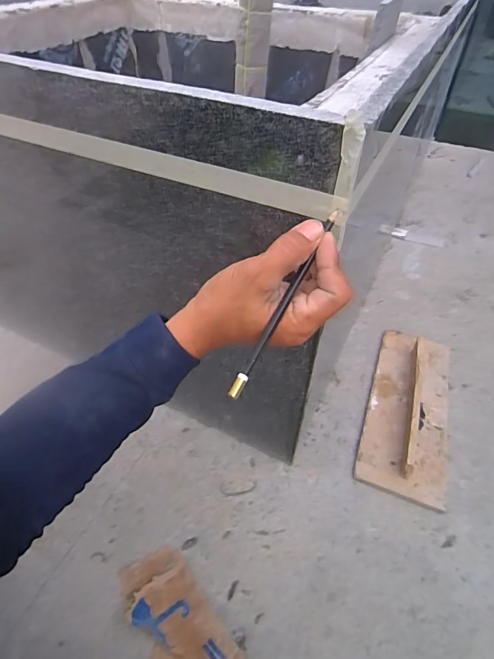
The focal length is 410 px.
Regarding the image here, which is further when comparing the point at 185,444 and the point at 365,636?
the point at 185,444

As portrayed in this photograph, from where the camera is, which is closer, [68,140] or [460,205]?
[68,140]

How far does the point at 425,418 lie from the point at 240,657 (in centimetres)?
43.2

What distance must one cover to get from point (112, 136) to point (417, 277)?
802 millimetres

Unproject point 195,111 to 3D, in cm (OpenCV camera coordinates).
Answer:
(-4.3, -18.0, 32.6)

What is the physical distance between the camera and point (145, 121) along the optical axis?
0.35 meters

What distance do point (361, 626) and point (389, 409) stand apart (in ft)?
1.02

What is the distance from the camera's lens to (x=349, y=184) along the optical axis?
0.31 meters

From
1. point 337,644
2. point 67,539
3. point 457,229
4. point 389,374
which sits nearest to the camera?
point 337,644

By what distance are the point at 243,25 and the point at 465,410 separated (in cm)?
81.0

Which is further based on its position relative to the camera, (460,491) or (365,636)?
(460,491)

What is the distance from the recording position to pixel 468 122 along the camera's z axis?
1922 mm

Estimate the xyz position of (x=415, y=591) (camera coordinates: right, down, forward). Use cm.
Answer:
(21.2, 32.8, 53.3)

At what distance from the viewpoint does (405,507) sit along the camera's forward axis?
0.60 m

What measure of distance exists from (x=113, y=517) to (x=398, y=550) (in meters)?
0.39

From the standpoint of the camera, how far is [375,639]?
49.6cm

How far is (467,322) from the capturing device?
874 millimetres

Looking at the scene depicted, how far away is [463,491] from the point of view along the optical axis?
2.030 feet

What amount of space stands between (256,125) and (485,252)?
0.97 meters

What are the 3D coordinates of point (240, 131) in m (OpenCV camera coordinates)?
(-0.005, -0.160, 0.321)

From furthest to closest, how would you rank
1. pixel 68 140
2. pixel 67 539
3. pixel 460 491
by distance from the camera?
pixel 460 491 → pixel 67 539 → pixel 68 140

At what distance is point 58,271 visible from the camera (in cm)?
61.6

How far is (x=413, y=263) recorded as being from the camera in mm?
1008
